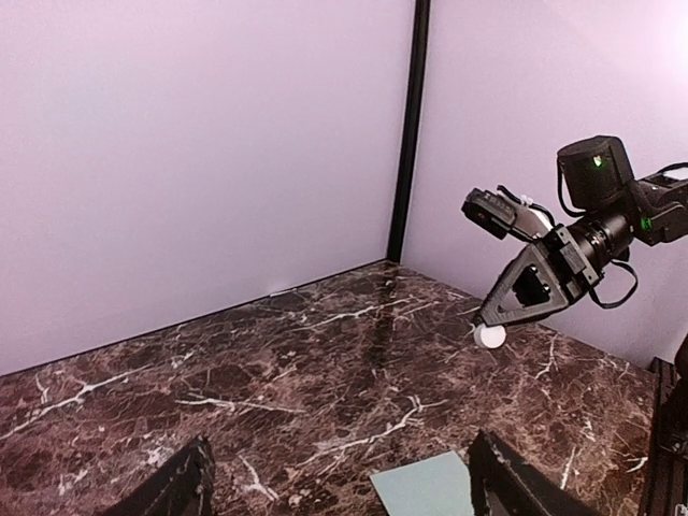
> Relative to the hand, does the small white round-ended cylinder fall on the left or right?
right
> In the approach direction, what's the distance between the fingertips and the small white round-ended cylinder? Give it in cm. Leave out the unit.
17.7
